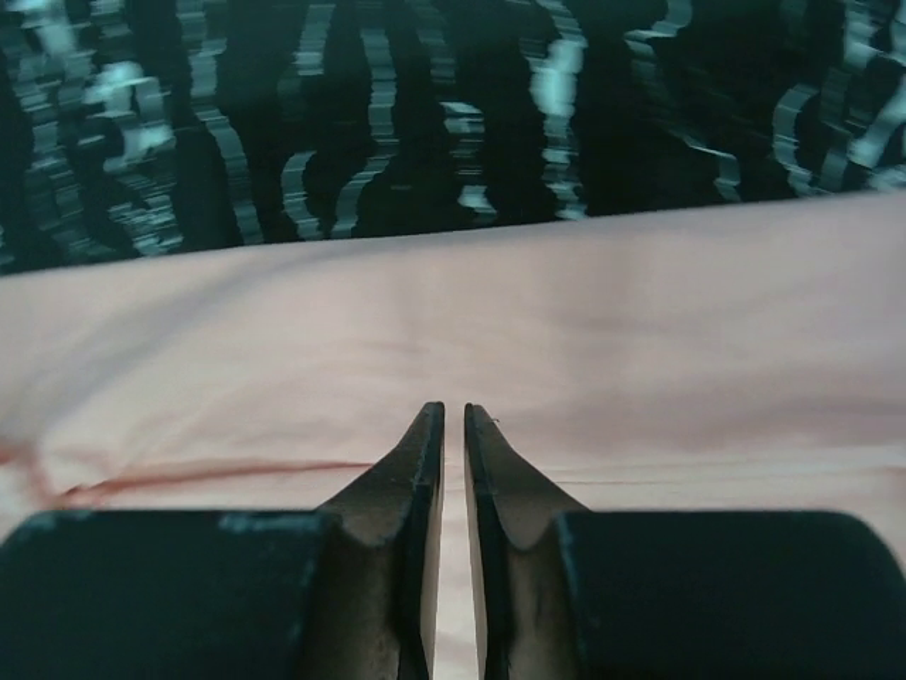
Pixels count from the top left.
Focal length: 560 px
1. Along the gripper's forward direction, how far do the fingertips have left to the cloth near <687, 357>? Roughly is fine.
5 centimeters
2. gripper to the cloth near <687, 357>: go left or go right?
right
